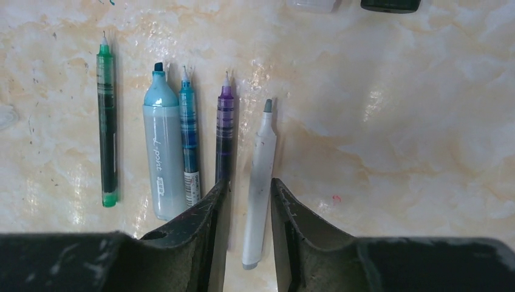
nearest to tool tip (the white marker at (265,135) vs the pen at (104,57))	the white marker
